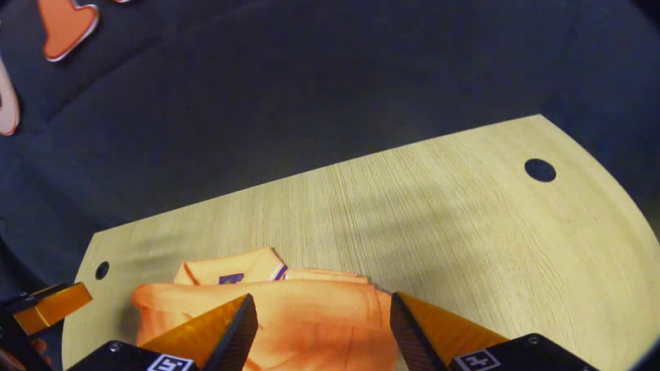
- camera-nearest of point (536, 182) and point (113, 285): point (536, 182)
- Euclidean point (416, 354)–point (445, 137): 0.393 m
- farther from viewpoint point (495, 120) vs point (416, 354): point (495, 120)
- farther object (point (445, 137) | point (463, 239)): point (445, 137)
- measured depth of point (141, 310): 0.267 m
